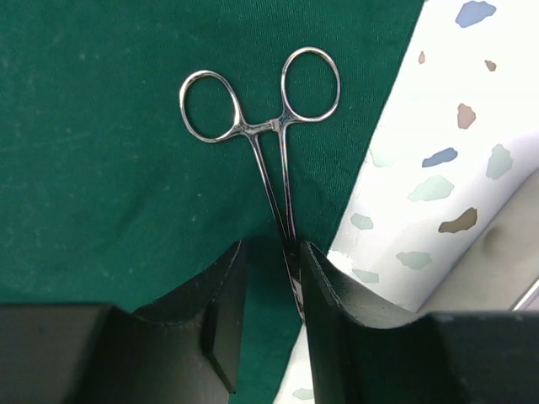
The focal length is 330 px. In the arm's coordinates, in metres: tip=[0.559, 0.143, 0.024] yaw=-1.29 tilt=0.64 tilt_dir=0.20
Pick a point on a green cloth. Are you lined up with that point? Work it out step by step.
Green cloth: at (120, 205)
Where the gripper would land if lowered vertically: (273, 246)
Gap right in the image ≈ -0.066 m
Gap up in the image ≈ 0.020 m
Image right, in the arm's axes = (cos(yaw), sin(yaw)) = (cos(-1.29), sin(-1.29)) = (0.277, -0.961)
Image up, in the arm's axes = (-sin(yaw), cos(yaw)) = (0.961, 0.277)
Move = gap right × image right + gap up × image up = -0.066 × (0.277, -0.961) + 0.020 × (0.961, 0.277) = (0.001, 0.069) m
Target = tip + move = (0.559, 0.143) + (0.001, 0.069) = (0.560, 0.212) m
Distance to move = √(0.001² + 0.069²) = 0.069 m
Lined up (within 0.02 m)? 0.069 ≥ 0.02, so no
